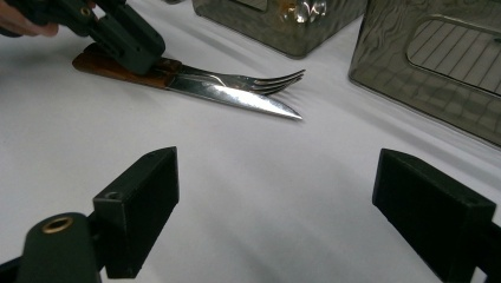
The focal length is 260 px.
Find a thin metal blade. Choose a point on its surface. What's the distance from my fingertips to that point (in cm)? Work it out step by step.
Where the fingertips would meet: pixel (270, 156), depth ≈ 11.2 cm
Thin metal blade: pixel (223, 94), depth ≈ 19.6 cm
Forward = object depth − fingertip depth = 19.6 − 11.2 = 8.4 cm
Right of the fingertips ≈ -2.9 cm
Down from the fingertips ≈ -4.2 cm
Distance = √(forward² + right² + down²) = √(8.4² + (-2.9)² + (-4.2)²) = 9.8 cm
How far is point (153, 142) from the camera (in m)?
0.17
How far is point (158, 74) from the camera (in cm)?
20.9
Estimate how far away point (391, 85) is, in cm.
17.9
